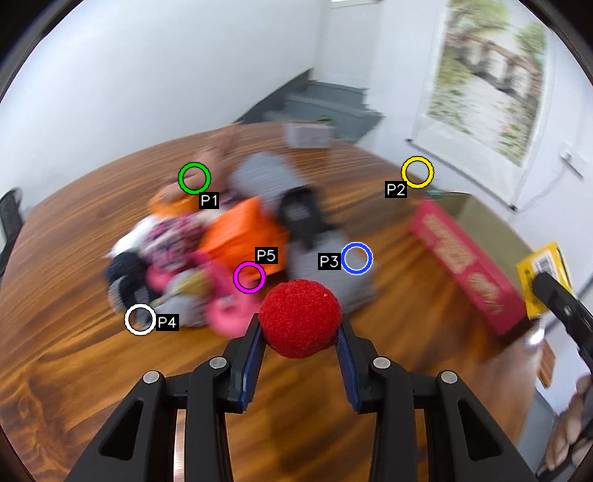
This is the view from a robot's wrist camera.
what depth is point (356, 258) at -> ~19.7 centimeters
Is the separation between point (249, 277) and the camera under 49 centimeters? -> yes
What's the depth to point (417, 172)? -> ~126.8 centimeters
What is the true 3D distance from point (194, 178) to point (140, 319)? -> ~16.3 centimeters
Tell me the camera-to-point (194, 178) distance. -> ~23.0 centimeters
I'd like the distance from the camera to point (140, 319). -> ~16.5 centimeters
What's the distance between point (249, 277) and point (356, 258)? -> ~9.6 centimeters
